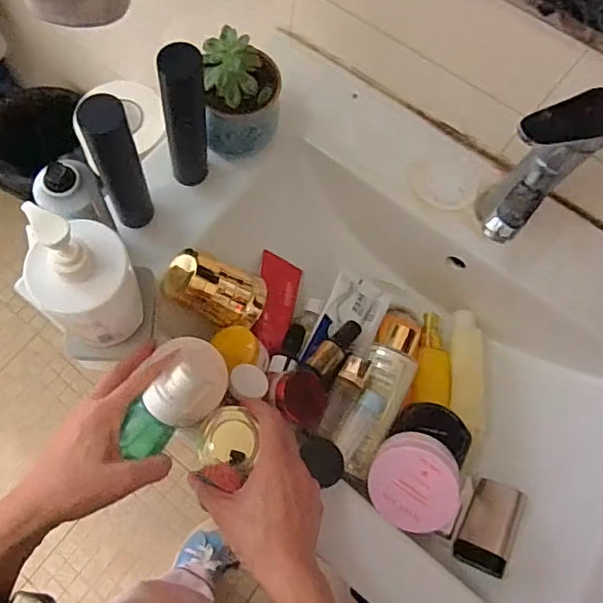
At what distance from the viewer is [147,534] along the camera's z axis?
1131 millimetres

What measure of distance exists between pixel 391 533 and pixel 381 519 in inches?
0.60

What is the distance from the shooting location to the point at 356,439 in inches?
21.35

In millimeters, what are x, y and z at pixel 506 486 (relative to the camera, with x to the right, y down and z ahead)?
(203, 189, 595)

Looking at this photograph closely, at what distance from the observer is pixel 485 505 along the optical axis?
1.951 ft

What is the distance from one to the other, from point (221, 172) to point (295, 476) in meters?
0.35

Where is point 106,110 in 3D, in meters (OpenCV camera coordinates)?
(-0.167, -0.161, 0.421)

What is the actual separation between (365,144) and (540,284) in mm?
248

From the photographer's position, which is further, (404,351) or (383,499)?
(404,351)

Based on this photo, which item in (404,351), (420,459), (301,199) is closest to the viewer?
(420,459)

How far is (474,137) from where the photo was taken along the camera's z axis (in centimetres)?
63.8

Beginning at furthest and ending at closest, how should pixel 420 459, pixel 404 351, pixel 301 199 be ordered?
pixel 301 199
pixel 404 351
pixel 420 459

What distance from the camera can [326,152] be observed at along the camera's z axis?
0.64 metres

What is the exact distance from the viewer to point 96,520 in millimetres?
1121

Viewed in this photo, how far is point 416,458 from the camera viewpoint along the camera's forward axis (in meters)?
0.50

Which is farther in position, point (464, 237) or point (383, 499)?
point (464, 237)

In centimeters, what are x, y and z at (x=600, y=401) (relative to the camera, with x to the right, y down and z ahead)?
(29.1, 9.8, 58.9)

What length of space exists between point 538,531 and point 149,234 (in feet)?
1.64

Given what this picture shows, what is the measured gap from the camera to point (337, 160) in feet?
2.10

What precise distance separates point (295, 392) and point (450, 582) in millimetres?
216

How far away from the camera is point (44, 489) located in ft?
1.13

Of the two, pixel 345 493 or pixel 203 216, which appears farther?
pixel 203 216

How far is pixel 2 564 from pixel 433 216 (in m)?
0.53
